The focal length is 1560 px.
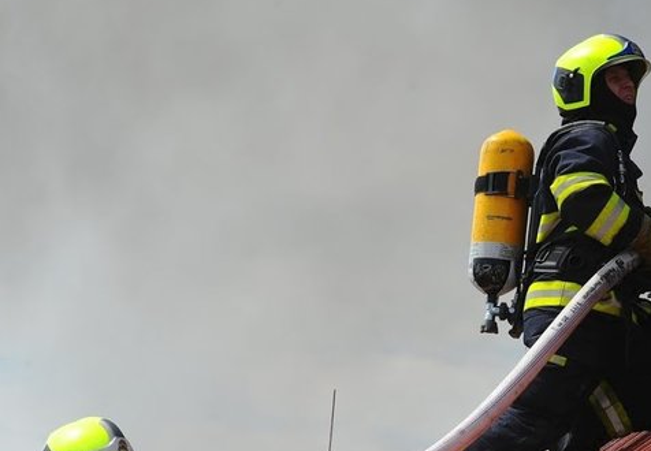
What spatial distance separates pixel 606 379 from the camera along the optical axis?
6.42 meters

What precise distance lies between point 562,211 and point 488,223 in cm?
56

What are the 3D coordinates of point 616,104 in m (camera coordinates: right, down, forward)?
(1.18, -0.49, 6.31)

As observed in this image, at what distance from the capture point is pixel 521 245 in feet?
21.1

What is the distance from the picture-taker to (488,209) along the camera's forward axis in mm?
6383

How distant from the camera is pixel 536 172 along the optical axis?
6291 millimetres

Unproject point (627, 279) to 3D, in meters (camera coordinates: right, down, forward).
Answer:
(1.19, 0.21, 6.08)

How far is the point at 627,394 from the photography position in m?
6.54

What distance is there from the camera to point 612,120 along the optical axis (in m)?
6.33

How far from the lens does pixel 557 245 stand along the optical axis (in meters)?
6.11

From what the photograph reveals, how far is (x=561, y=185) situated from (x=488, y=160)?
64 cm

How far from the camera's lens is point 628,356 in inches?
247

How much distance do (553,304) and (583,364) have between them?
0.86ft

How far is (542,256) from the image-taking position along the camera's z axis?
20.3ft

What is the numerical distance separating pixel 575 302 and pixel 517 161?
0.92 meters

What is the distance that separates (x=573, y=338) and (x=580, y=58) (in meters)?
1.18

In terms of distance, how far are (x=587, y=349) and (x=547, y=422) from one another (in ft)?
1.07

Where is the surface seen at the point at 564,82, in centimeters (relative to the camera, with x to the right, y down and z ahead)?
(98, -59, 637)
